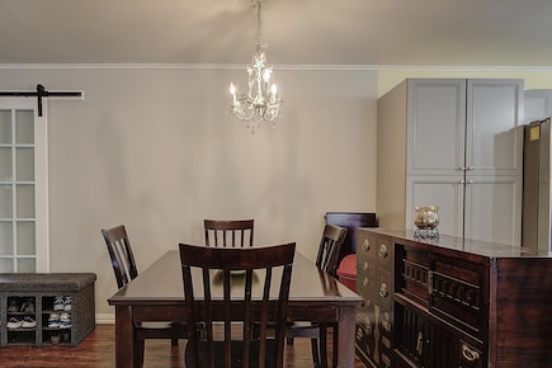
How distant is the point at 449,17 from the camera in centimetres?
285

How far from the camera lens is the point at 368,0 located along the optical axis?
2549 mm

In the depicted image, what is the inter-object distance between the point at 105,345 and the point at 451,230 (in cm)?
294

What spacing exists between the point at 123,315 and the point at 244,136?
2.41 meters

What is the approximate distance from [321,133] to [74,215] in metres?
2.49

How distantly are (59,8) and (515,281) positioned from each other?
2.90 metres

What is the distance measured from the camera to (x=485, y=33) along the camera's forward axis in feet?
10.3

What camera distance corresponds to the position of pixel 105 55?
128 inches

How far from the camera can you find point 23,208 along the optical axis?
133 inches

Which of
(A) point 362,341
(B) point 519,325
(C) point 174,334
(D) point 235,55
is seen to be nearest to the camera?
(B) point 519,325

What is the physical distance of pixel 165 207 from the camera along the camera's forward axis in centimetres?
352

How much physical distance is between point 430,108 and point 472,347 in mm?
2130

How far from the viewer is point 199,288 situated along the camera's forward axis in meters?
1.62

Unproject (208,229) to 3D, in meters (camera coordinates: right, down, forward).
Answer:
(-0.55, 0.37, 3.01)

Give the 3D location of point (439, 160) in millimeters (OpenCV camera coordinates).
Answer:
(1297, -176, 3238)

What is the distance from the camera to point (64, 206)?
11.2 feet

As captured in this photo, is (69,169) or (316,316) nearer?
(316,316)

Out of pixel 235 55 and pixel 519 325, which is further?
pixel 235 55

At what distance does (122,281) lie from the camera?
1977 millimetres

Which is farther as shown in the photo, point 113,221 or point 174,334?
point 113,221

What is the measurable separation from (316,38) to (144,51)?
1433 mm

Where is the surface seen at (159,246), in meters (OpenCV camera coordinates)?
(-1.12, 0.60, 3.49)

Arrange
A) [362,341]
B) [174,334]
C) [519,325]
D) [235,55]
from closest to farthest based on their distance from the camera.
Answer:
[519,325] < [174,334] < [362,341] < [235,55]
